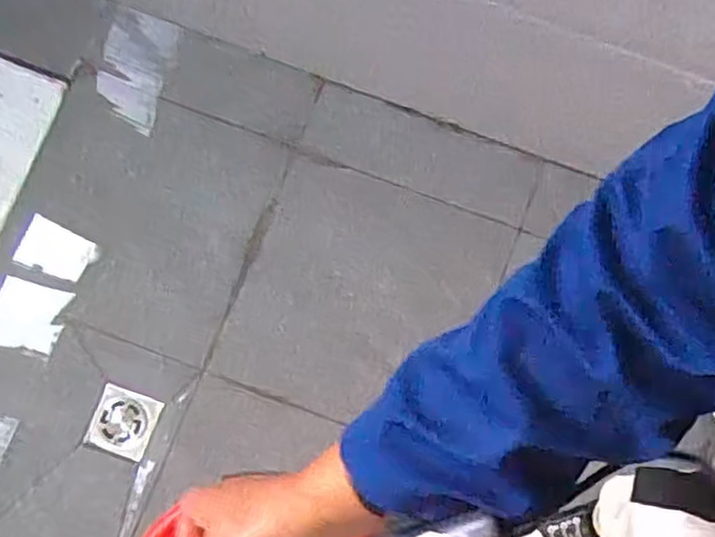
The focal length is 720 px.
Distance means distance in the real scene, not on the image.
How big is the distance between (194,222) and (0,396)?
0.419 meters

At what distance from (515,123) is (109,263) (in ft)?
2.343

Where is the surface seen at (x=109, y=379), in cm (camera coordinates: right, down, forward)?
(-39.6, 17.9, 117.5)

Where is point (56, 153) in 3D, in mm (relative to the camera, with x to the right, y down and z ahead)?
(-513, -196, 1278)

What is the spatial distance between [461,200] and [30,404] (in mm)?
775

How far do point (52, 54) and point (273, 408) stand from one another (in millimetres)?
732

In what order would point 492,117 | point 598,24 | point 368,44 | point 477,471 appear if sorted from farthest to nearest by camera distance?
point 492,117 > point 368,44 > point 598,24 > point 477,471

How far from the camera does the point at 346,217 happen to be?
3.913ft

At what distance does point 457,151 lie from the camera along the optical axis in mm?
1192

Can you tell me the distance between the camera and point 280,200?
1.176m

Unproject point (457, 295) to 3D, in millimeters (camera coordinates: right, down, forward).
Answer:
(163, 44, 1162)

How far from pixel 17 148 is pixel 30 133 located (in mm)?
33

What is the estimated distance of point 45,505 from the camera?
1.155 meters

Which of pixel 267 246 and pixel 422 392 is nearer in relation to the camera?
pixel 422 392

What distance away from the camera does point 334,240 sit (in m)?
1.181

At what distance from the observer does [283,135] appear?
1195mm

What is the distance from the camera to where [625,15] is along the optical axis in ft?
2.448

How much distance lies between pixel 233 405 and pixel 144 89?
55.4cm

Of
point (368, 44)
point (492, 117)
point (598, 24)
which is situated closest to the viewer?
point (598, 24)

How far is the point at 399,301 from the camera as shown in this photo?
1.157 metres

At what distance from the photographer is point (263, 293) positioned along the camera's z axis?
115.1 centimetres

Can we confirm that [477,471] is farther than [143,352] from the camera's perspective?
No

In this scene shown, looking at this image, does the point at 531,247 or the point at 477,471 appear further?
the point at 531,247
